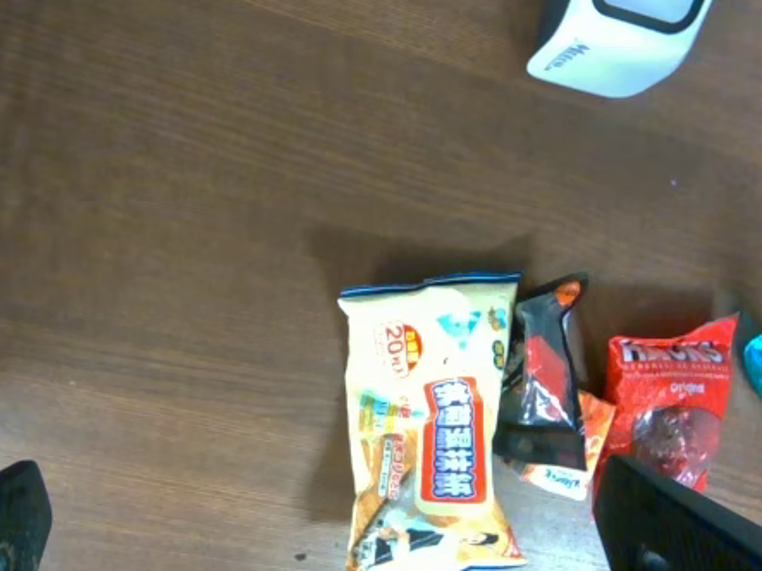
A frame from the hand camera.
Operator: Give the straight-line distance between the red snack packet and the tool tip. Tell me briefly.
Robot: Something like 393 mm.
